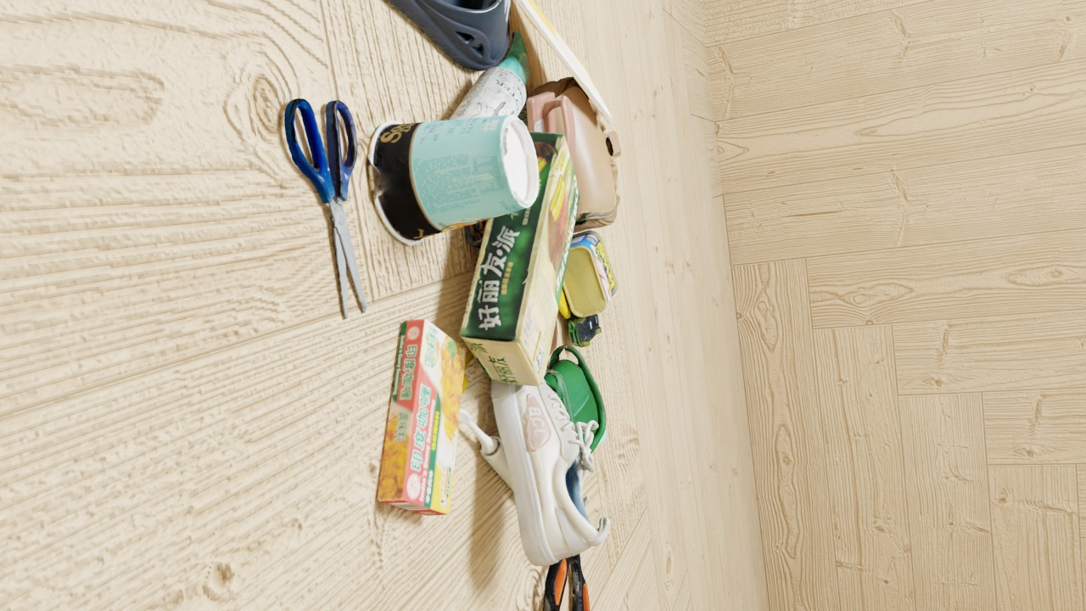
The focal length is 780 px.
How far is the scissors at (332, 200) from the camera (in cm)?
58.8
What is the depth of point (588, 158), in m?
0.978
